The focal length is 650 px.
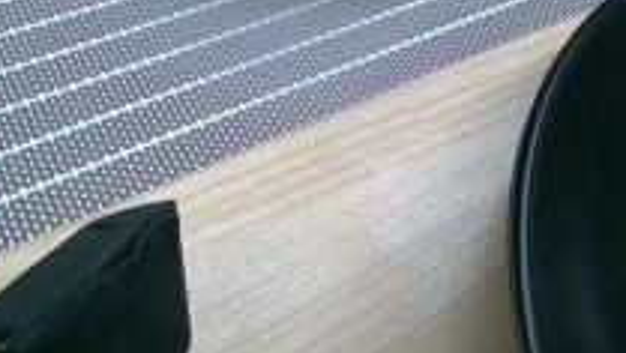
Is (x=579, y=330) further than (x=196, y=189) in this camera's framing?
No

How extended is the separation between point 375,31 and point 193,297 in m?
0.09

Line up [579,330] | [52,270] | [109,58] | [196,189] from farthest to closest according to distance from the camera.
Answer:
1. [109,58]
2. [196,189]
3. [579,330]
4. [52,270]

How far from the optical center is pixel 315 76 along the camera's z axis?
17.6 cm

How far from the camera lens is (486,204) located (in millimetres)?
154

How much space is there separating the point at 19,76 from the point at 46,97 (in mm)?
10

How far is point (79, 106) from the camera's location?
0.558 ft

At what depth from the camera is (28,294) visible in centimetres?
7.2

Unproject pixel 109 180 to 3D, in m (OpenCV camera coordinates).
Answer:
(-0.046, 0.001, 0.158)

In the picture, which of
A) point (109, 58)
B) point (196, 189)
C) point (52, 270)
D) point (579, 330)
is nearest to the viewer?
point (52, 270)

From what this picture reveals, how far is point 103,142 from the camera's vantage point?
0.538 ft

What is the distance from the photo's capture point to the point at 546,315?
10.3 centimetres

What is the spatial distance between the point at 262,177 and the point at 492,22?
3.36 inches

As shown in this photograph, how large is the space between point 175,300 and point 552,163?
0.235 feet

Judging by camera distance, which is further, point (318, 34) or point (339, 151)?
point (318, 34)

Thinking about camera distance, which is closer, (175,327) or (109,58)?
(175,327)

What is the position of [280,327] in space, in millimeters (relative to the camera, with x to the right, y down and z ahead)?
(-6, 32, 138)

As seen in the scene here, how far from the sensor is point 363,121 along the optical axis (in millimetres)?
168

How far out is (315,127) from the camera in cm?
16.7

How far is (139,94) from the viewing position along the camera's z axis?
0.565 feet

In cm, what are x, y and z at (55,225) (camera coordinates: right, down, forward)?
(-5.6, 1.1, 15.1)

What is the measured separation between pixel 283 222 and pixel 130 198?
0.04m

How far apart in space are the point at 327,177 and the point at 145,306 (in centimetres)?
7.9
